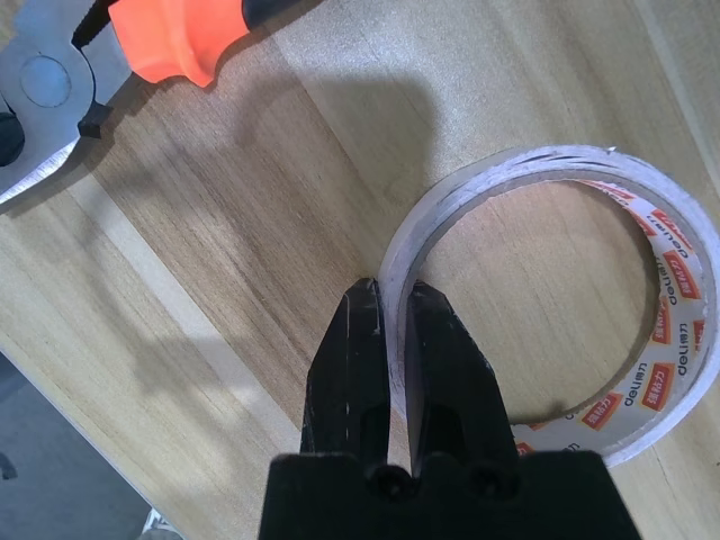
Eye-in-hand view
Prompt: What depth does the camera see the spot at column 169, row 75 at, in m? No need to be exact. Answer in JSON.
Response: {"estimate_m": 0.10}

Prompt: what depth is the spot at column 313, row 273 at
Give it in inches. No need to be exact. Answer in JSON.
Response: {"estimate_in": 4}

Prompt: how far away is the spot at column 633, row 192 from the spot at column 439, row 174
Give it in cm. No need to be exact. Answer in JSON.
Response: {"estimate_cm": 4}

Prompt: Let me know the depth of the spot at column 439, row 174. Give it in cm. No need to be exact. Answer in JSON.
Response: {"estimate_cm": 11}

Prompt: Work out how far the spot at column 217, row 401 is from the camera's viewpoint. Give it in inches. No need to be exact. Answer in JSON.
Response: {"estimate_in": 5}

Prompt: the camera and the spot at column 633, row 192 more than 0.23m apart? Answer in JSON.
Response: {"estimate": false}

